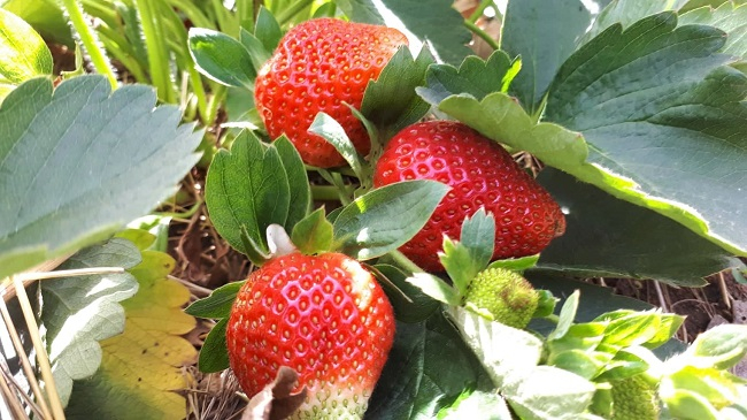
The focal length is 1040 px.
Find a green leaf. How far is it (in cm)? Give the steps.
Position in the image: (624, 239)
Edge pixels: (537, 180), (739, 265)
Size in pixels = √((739 - 537)² + (265 - 180)²) = 219 px
True size ≈ 5.3 cm
Depth = focal length × true size / size in pixels = 1040 × 5.3 / 219 = 25.2 cm
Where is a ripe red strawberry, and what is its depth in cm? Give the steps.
Position in the image: (470, 190)
Edge pixels: (387, 144), (555, 236)
Size in pixels = √((555 - 387)² + (236 - 144)²) = 192 px
True size ≈ 4.2 cm
Depth = focal length × true size / size in pixels = 1040 × 4.2 / 192 = 22.8 cm
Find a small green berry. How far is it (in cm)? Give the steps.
Position in the image: (502, 297)
Edge pixels: (469, 285), (536, 308)
Size in pixels = √((536 - 469)² + (308 - 285)²) = 71 px
True size ≈ 1.4 cm
Depth = focal length × true size / size in pixels = 1040 × 1.4 / 71 = 20.5 cm
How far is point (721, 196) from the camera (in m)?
0.231
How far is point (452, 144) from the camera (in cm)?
22.9
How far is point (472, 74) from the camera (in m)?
0.230
